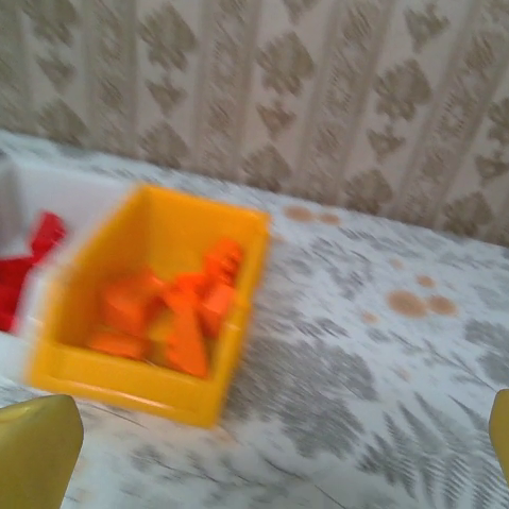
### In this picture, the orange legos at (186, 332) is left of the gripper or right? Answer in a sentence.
To bring the tool in line with the orange legos at (186, 332), nudge it left.

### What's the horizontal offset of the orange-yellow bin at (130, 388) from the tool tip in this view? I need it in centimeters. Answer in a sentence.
I need to move sideways to line up with the orange-yellow bin at (130, 388), and the move is 9.1 cm to the left.

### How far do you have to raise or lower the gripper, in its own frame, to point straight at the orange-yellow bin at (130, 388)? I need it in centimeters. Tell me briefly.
The gripper should go 10.6 cm down.

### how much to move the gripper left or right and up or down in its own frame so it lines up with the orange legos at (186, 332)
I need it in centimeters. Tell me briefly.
Go 6.8 cm to the left and 10.3 cm down.

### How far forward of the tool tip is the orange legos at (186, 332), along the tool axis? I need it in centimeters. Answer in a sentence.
Along where the gripper points, the separation between its tips and the orange legos at (186, 332) is 17.6 cm.

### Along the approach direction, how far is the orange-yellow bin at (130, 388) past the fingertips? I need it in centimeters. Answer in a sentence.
Only counting the approach direction, the orange-yellow bin at (130, 388) is forward of the fingertip plane by 12.2 cm.

